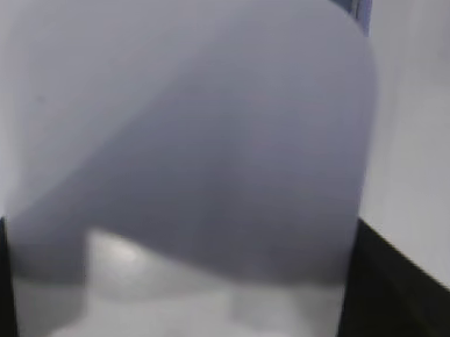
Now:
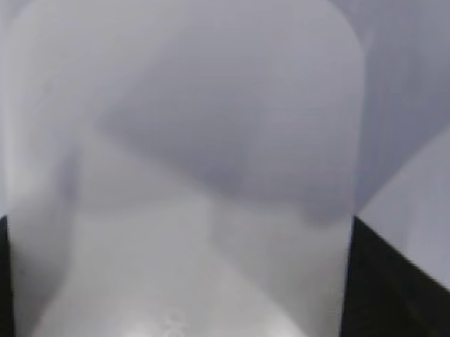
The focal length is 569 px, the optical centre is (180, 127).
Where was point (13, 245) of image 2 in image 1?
on the gripper
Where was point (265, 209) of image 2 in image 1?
out of view
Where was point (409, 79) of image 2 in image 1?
out of view
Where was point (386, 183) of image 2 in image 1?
out of view
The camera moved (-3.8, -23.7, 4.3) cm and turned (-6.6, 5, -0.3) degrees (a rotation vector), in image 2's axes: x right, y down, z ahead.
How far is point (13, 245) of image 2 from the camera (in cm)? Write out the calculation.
In image 1: it moves with the camera, so can't triangulate
Depth ≈ 10.2 cm
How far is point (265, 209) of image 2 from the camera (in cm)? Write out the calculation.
In image 1: out of view, so can't triangulate
Depth ≈ 9.9 cm
